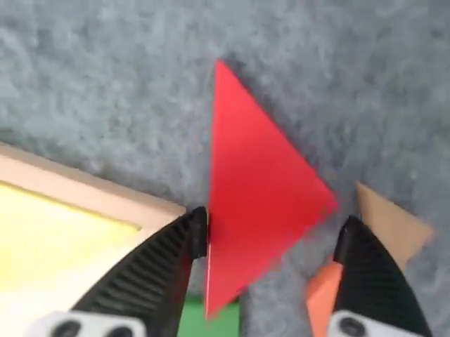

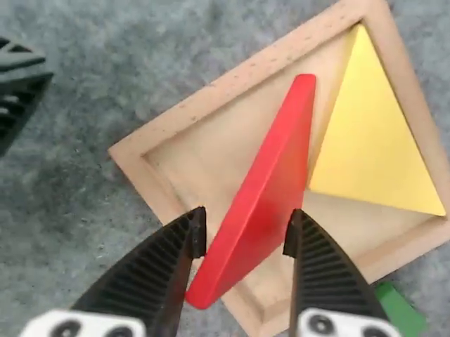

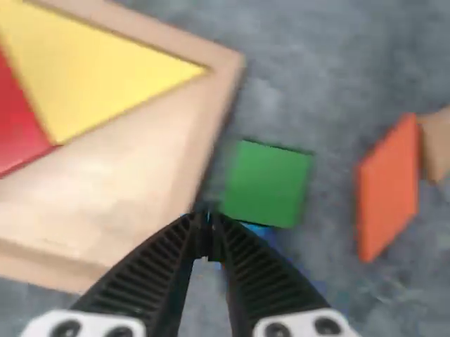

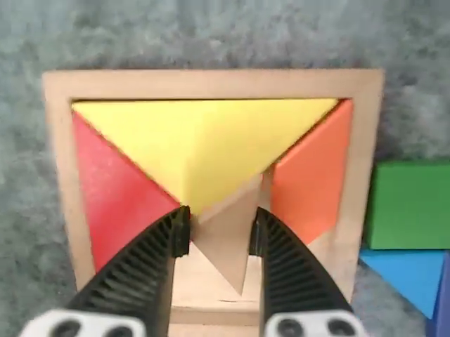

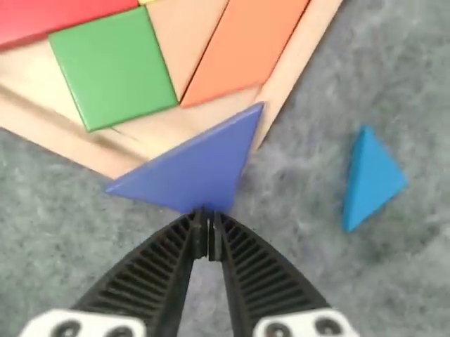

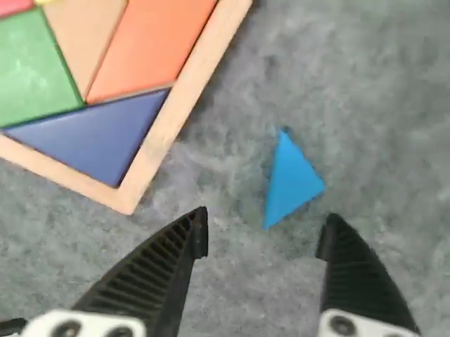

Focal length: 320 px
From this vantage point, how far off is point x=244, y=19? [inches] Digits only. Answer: 4.7
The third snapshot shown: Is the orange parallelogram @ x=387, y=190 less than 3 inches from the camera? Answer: no
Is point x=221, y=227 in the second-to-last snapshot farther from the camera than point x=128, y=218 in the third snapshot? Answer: no
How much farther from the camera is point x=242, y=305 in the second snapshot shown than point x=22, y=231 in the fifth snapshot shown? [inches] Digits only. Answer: 1.0
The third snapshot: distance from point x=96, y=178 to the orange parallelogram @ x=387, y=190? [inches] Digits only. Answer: 5.2
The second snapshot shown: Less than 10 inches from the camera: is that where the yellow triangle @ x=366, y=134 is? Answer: yes
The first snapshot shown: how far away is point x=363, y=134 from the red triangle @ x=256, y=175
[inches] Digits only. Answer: 1.7
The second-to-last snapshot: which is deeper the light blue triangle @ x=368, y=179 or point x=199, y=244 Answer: light blue triangle @ x=368, y=179
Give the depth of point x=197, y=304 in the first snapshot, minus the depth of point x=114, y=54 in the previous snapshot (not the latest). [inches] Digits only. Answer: 0.8
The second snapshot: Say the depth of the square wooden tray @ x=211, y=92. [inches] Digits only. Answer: 5.0
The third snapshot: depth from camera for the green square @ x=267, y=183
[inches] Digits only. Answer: 5.7
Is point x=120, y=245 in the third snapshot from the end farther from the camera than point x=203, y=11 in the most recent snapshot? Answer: yes
